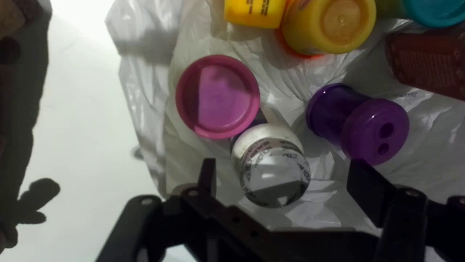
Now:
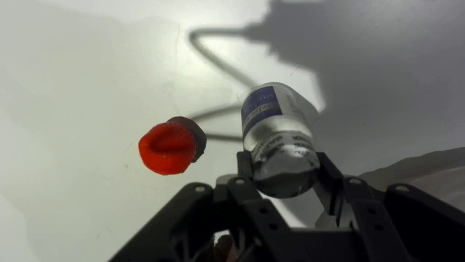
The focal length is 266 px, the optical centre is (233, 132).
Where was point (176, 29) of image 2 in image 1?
out of view
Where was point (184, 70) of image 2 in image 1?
out of view
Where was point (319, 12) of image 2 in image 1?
out of view
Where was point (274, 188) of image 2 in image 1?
moved
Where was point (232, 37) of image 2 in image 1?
out of view
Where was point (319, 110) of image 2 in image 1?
out of view
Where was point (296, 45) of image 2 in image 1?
out of view
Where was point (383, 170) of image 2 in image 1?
out of view
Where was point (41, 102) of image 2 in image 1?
out of view
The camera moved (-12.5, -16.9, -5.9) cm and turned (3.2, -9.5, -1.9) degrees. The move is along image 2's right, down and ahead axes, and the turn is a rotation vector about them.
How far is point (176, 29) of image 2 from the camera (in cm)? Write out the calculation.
Match in image 1: out of view, so can't triangulate
Depth ≈ 21.4 cm
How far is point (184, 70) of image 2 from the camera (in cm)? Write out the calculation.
Match in image 1: out of view, so can't triangulate
Depth ≈ 22.4 cm
